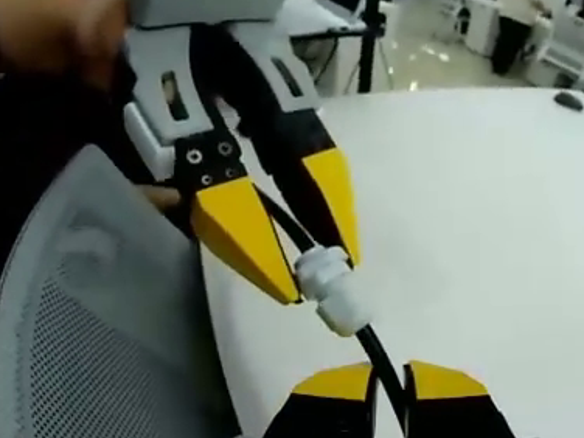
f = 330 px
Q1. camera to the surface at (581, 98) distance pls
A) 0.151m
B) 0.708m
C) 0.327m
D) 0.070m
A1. B) 0.708m

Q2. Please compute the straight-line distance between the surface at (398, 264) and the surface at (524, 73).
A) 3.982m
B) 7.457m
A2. A) 3.982m

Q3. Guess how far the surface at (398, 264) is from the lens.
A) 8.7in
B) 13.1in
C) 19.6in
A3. B) 13.1in

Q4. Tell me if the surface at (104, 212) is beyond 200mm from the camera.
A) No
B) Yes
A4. B) Yes

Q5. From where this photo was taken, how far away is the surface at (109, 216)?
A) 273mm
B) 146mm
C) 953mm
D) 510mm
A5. A) 273mm

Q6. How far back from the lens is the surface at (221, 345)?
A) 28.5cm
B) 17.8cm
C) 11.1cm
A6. A) 28.5cm

